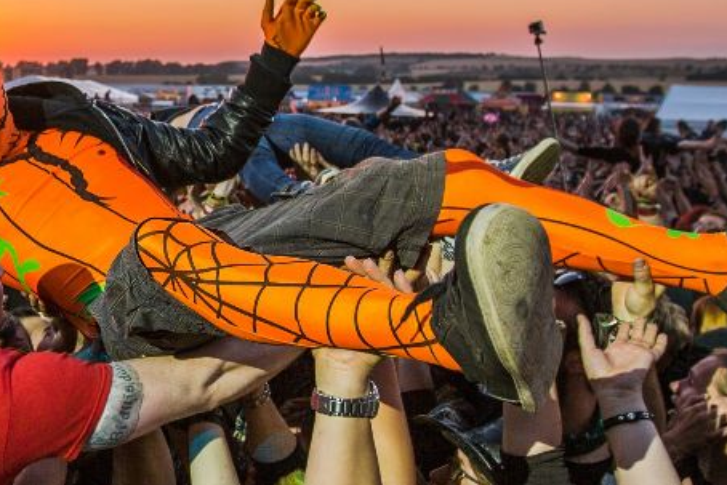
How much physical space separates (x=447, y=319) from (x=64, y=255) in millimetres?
1380

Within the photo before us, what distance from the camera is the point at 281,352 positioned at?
2770 millimetres

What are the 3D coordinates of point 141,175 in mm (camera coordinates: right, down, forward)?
(-797, -241, 3166)

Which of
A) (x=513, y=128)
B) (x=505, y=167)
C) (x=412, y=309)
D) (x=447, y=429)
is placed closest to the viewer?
(x=412, y=309)

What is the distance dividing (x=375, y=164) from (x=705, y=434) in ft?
5.14

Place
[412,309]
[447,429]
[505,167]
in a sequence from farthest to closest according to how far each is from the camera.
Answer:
[505,167] > [447,429] > [412,309]

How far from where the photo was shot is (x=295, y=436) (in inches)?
128

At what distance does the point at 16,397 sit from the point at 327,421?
76 centimetres

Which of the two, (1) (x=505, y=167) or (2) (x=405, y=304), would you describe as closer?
(2) (x=405, y=304)

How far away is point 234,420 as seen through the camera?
3435 millimetres

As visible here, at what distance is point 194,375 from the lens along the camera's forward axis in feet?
8.27

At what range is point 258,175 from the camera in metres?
4.74

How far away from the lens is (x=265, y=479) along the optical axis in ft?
10.1

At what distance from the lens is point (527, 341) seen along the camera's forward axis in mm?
2152

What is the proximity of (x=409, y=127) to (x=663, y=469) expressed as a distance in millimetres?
25035

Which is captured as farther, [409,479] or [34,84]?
[34,84]

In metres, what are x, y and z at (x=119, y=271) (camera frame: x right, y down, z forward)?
(-0.76, 0.09, 2.73)

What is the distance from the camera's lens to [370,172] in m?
2.93

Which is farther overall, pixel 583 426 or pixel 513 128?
pixel 513 128

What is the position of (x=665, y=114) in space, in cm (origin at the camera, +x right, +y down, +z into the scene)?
(1089, -472, 3406)

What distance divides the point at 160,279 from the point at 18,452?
0.67 meters

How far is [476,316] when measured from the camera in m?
2.16

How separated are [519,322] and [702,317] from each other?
3849mm
